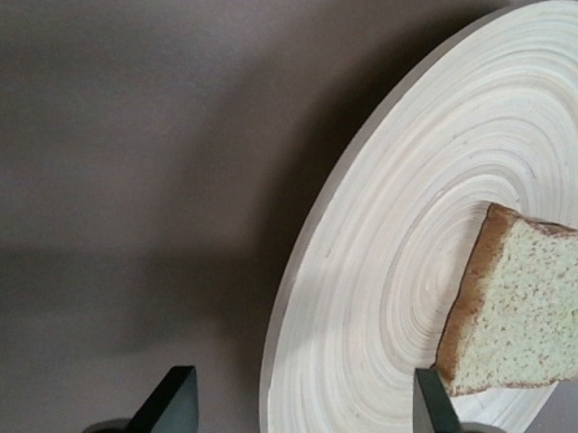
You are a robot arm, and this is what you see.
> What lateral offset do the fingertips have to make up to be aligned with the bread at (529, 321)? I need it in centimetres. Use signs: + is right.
13.5
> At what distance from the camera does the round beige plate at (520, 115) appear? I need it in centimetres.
27.1
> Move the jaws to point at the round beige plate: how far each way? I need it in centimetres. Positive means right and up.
11.0, 10.8
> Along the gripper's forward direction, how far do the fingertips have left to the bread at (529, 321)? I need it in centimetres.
15.8
